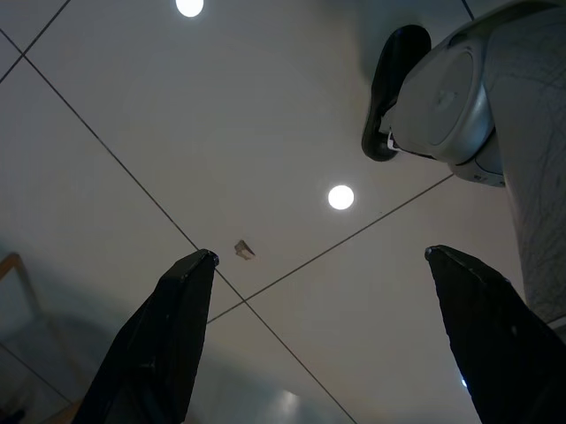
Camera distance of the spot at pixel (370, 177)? ~63.4 cm.
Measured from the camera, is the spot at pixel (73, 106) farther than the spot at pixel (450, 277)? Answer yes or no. Yes.
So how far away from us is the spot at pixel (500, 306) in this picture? ~7.5 cm.
